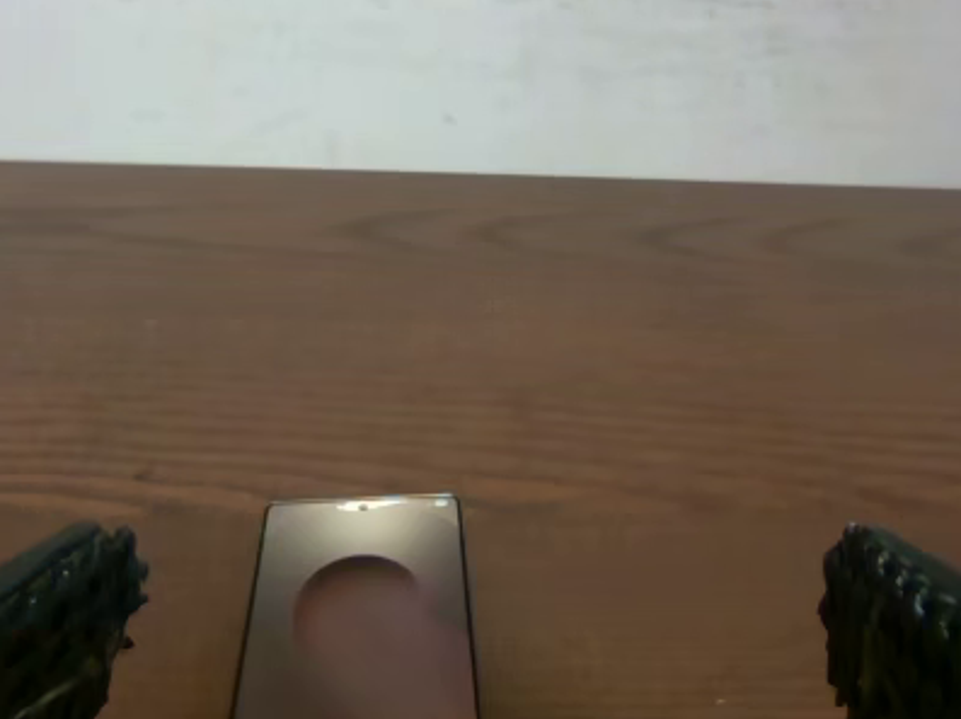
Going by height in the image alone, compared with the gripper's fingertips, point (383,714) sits lower.
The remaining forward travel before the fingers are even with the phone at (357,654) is 11.1 cm.
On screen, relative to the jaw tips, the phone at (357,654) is lower.
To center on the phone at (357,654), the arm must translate left.
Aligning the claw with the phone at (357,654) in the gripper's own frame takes 4.2 cm left and 15.3 cm down.
